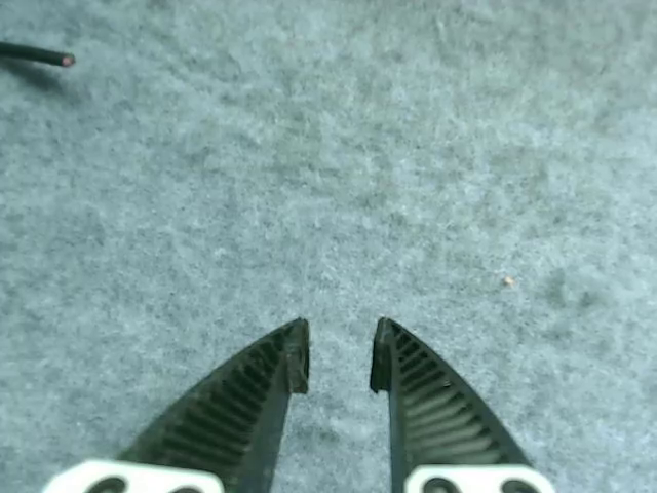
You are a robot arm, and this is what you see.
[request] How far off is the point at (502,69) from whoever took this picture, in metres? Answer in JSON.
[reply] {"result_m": 0.165}
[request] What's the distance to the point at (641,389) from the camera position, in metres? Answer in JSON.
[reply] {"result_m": 0.161}
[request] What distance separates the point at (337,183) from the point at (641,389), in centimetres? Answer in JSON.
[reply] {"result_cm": 12.7}
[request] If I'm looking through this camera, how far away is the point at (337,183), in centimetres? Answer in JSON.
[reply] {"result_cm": 15.6}
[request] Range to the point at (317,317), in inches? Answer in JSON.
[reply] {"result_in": 6.0}
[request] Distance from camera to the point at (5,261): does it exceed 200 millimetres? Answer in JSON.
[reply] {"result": false}
